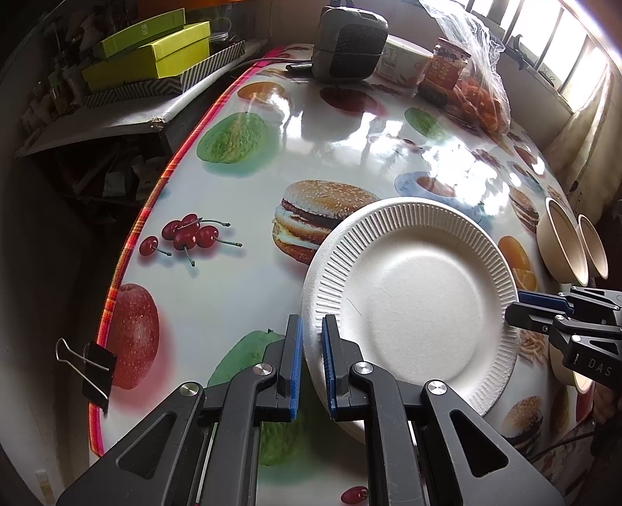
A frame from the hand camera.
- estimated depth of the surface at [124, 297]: 14.2 centimeters
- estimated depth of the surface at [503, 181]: 25.6 centimeters
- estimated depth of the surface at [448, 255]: 16.3 centimeters
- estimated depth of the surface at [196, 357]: 13.4 centimeters
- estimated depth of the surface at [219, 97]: 25.7 centimeters
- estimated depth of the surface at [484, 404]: 10.7 centimeters
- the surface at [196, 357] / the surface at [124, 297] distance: 7.7 centimeters
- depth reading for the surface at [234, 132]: 21.9 centimeters
